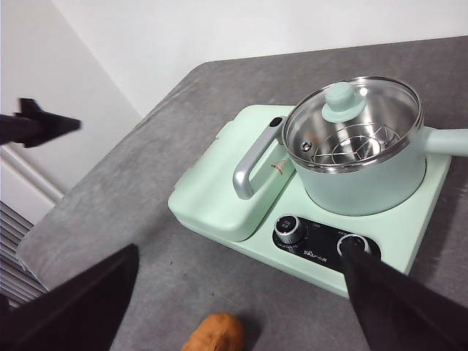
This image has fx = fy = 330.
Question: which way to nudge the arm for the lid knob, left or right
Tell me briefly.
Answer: Easy: right.

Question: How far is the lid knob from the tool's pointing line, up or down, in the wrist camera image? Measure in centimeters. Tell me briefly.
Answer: Move 1.3 cm up.

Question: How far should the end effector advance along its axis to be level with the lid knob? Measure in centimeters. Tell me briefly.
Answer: 26.4 cm in the pointing direction.

